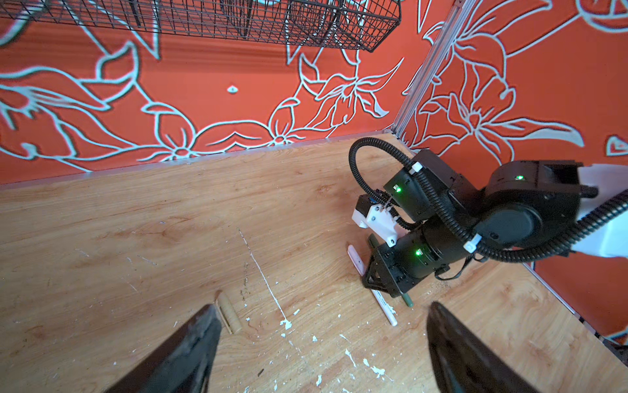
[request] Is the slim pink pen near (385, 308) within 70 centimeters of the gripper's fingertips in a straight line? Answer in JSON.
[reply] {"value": true}
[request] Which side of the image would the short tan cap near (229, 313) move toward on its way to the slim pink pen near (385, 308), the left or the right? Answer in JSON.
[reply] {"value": "right"}
